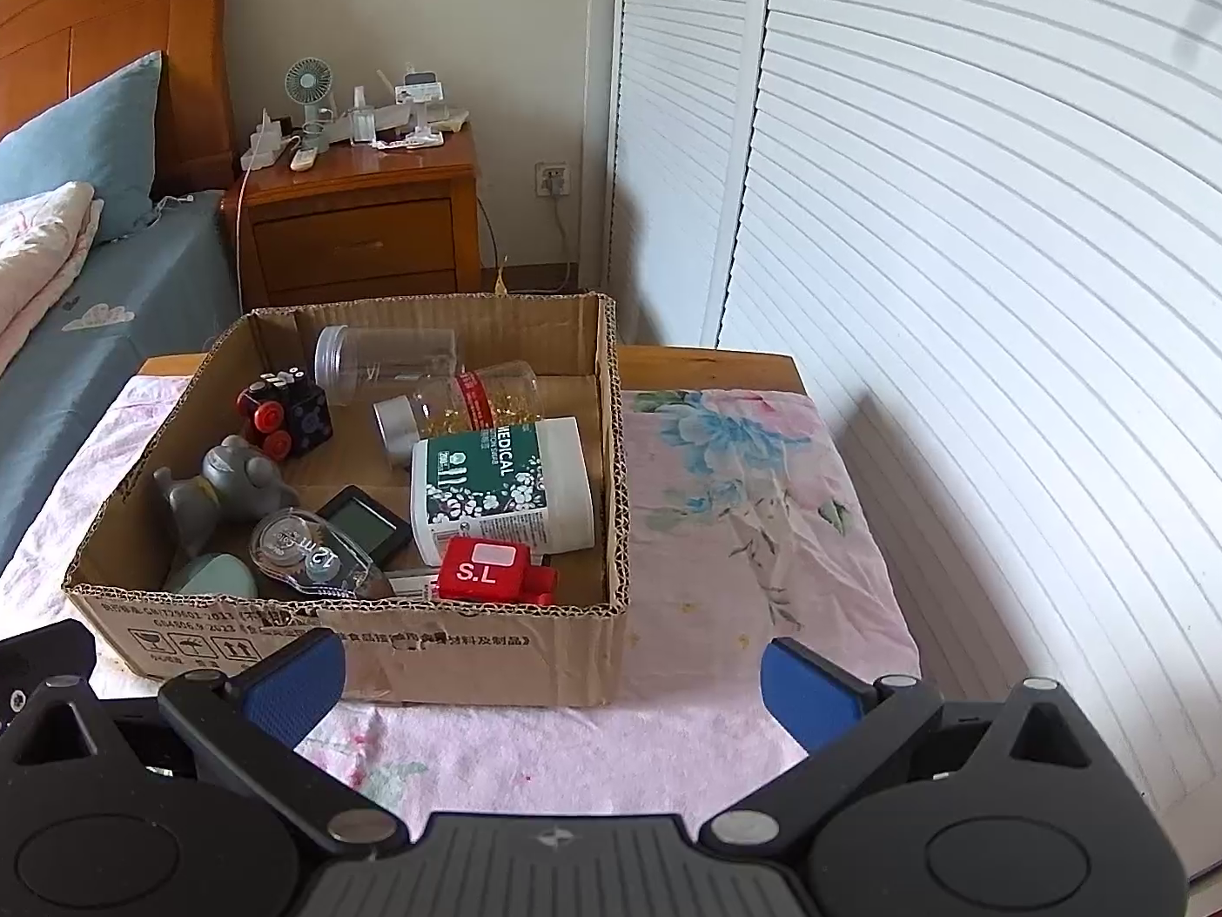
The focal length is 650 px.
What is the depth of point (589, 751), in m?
0.267
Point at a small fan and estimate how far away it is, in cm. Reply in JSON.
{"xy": [308, 77], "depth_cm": 102.7}
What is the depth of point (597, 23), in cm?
116.4
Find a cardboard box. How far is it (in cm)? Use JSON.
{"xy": [410, 651], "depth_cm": 24.2}
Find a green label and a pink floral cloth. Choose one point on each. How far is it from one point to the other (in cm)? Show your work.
Green label: at (487, 470), depth ≈ 30.0 cm
Pink floral cloth: at (753, 545), depth ≈ 34.6 cm
Gap across the image ≈ 14.5 cm
Depth gap = 34.6 − 30.0 = 4.6 cm
Straight-line distance = √(gap across the image² + depth gap²) = √(14.5² + 4.6²) = 15.2 cm
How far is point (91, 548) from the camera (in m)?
0.250
